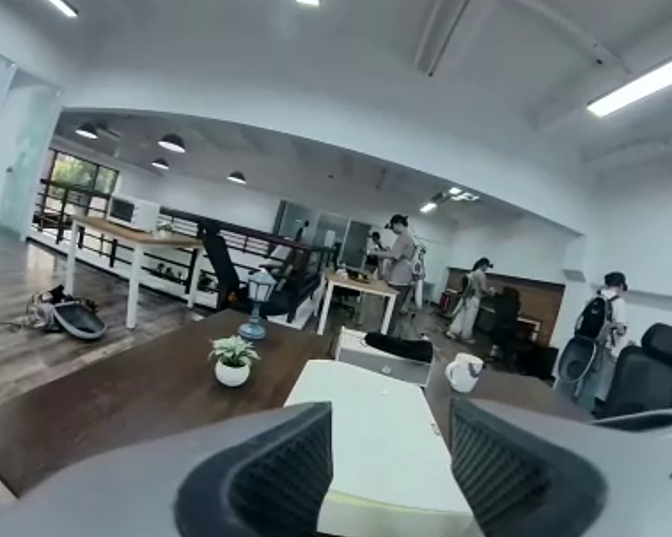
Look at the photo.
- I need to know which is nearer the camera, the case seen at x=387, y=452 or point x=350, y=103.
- The case seen at x=387, y=452.
